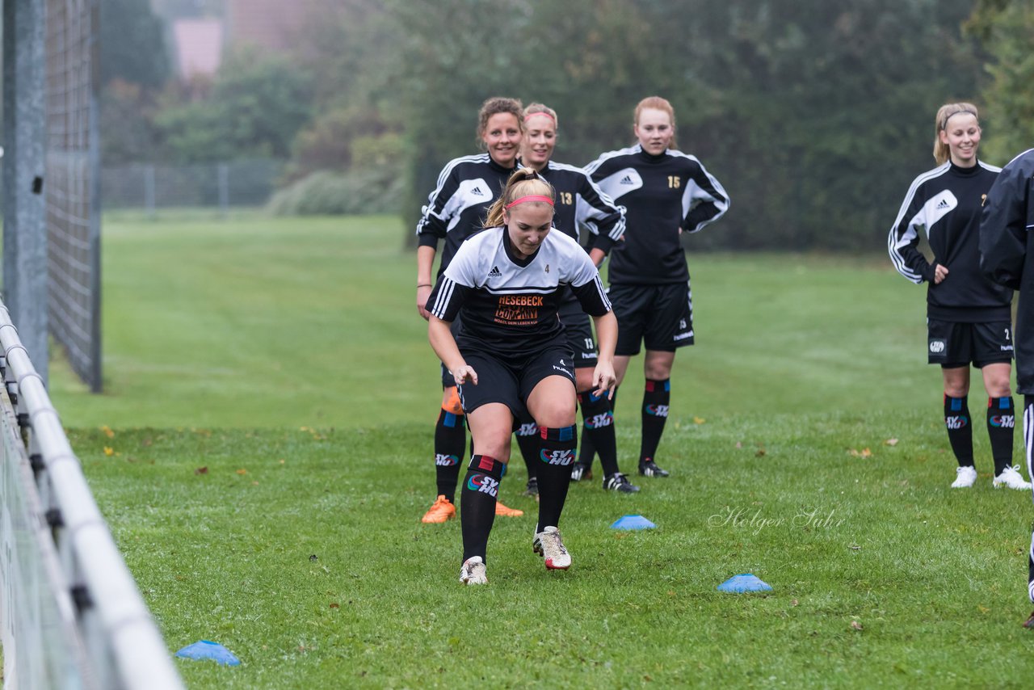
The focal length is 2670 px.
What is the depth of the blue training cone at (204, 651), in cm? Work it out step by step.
Endpoints: (176, 652), (239, 663)
Physical span ≈ 23.4 cm
Span in the image = √((239 - 176)² + (663 - 652)²) = 64 px
Distance = focal length × physical span / span in the image = 2670 × 23.4 / 64 = 976.2 cm
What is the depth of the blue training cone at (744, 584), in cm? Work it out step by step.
Endpoints: (717, 589), (769, 585)
Physical span ≈ 22.0 cm
Span in the image = √((769 - 717)² + (589 - 585)²) = 52 px
Distance = focal length × physical span / span in the image = 2670 × 22.0 / 52 = 1129.6 cm
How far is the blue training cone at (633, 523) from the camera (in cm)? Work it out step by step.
Endpoints: (610, 527), (655, 525)
Physical span ≈ 23.3 cm
Span in the image = √((655 - 610)² + (527 - 525)²) = 45 px
Distance = focal length × physical span / span in the image = 2670 × 23.3 / 45 = 1382.5 cm
